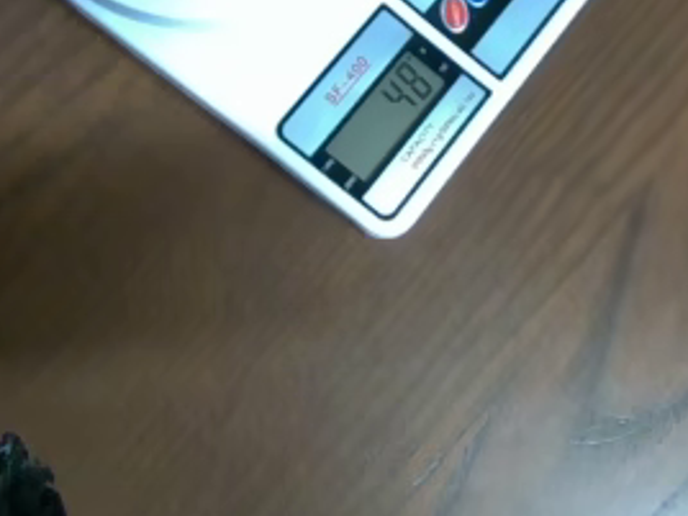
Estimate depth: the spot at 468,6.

13 inches.

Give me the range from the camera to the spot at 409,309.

13 inches.

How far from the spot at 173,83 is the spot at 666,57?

8 inches.

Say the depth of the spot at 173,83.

13 inches.

